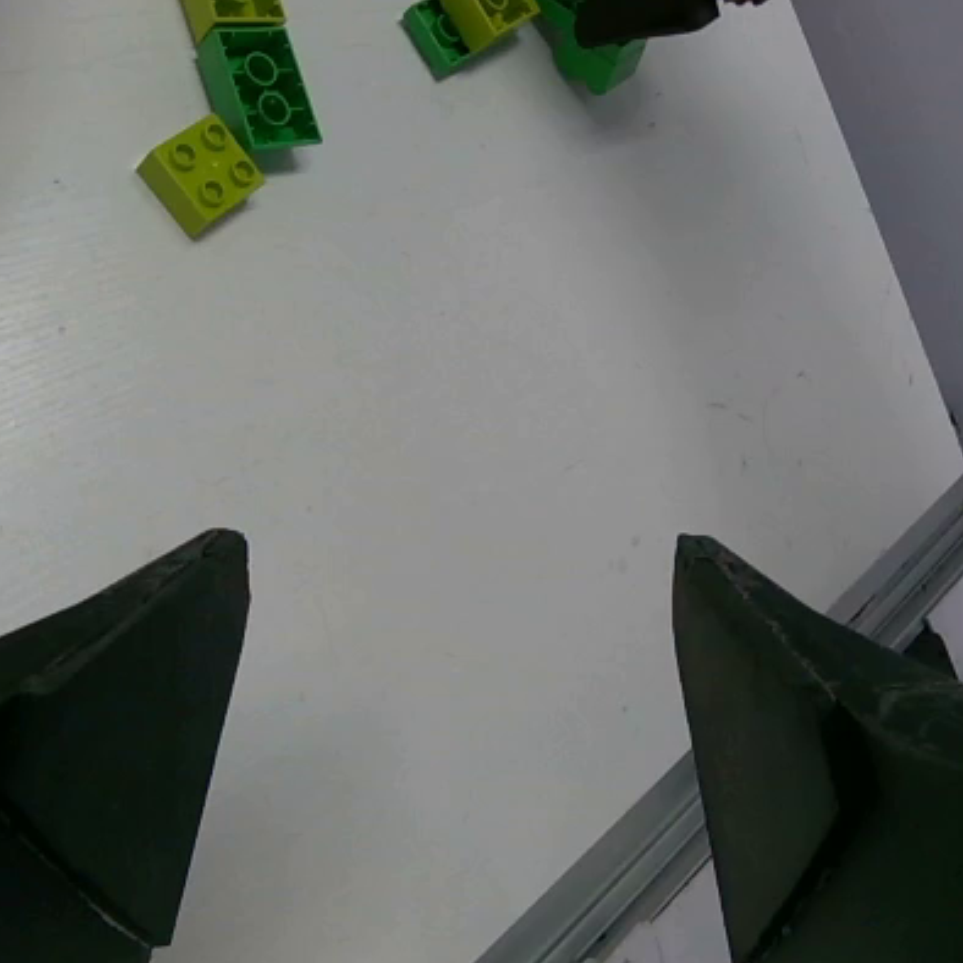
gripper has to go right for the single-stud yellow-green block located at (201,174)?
No.
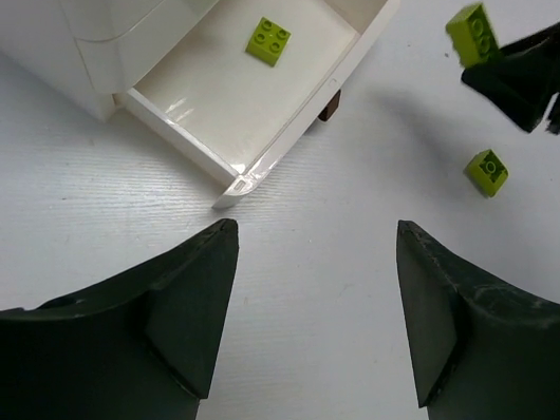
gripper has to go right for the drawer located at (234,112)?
No.
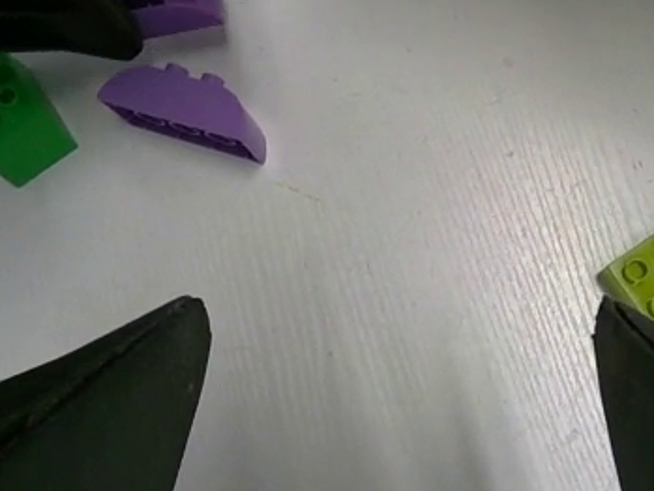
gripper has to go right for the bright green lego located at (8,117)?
No.
